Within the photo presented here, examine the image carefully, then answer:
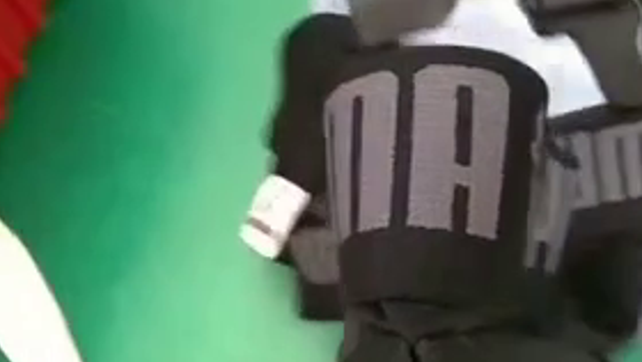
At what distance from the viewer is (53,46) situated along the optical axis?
464 millimetres

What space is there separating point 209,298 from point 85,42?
0.182 meters

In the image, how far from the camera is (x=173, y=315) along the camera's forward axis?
0.401m

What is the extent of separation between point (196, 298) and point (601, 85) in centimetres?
24.3

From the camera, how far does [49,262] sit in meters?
0.417

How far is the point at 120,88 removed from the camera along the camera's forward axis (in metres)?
0.450

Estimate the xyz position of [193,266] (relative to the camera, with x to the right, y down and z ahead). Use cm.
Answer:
(-7.1, 4.8, 40.9)

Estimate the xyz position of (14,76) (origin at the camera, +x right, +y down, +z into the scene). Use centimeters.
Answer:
(-18.6, -6.3, 45.2)

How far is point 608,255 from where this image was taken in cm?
25.5

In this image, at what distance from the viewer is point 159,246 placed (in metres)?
0.414

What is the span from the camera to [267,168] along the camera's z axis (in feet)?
1.392

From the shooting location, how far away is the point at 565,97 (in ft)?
1.180

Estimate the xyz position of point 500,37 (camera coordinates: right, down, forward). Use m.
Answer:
(0.090, -0.071, 0.378)

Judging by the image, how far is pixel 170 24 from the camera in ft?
1.513
